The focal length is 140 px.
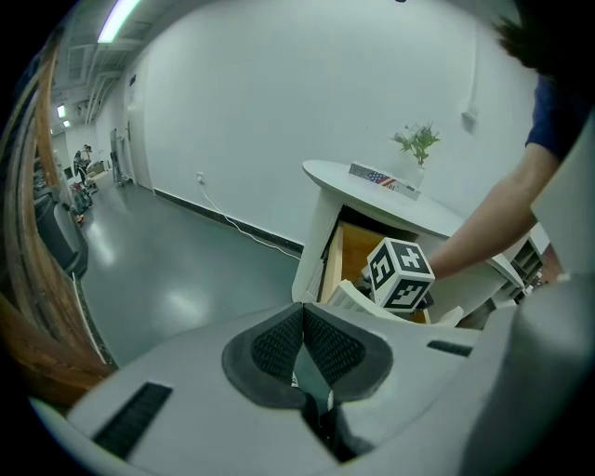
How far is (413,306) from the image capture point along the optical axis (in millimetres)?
165

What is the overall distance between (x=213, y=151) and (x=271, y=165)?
0.542 metres

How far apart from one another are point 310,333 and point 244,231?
4.060ft

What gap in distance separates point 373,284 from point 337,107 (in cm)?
83.3

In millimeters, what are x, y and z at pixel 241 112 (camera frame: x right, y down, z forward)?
(-378, -805, 704)

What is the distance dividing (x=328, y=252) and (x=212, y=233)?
113.6 cm

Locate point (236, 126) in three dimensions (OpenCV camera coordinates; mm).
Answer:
(-423, -740, 764)

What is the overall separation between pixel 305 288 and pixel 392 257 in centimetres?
50.7

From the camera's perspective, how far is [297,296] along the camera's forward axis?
0.718m

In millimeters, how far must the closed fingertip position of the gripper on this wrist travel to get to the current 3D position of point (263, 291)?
855

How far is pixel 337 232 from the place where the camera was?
0.395 m

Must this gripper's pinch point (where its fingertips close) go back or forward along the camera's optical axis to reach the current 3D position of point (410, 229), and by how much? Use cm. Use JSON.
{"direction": "forward", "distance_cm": 12.4}

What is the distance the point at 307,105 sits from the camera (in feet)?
1.958

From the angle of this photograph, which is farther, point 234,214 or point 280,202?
point 234,214

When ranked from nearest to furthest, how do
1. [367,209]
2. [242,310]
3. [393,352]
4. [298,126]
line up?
1. [393,352]
2. [367,209]
3. [298,126]
4. [242,310]

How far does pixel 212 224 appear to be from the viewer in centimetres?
124.2

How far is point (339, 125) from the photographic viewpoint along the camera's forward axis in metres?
0.614

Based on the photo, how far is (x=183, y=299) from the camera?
68.9 centimetres

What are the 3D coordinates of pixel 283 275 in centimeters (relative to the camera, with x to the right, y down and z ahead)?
(-11.6, 28.7, 98.7)

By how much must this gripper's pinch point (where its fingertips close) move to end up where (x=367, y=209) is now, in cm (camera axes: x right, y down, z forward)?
(11.9, -10.2, 13.4)

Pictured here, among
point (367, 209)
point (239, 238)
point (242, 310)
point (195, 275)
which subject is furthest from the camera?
point (239, 238)

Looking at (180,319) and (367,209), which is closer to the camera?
(367,209)

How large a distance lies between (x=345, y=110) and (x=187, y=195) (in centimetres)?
162.1

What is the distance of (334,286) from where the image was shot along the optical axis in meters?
0.241

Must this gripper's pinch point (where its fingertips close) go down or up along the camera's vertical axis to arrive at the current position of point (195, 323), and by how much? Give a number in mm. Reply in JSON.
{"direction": "down", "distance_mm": 444}

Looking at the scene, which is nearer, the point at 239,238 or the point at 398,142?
the point at 398,142

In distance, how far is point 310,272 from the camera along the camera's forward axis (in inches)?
21.85
